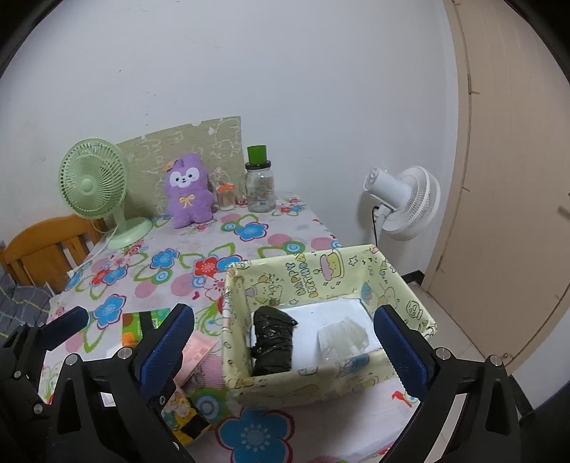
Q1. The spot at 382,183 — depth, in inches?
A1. Looks like 25.4 inches.

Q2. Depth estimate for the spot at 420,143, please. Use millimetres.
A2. Somewhere near 778 millimetres.

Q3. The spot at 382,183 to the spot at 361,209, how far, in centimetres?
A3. approx 23.7 centimetres

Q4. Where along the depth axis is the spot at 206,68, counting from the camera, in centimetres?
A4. Roughly 47.5 centimetres from the viewpoint.

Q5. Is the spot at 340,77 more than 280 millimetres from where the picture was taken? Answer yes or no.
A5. yes

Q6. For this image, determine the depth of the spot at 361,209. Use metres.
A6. Roughly 0.877 metres from the viewpoint.

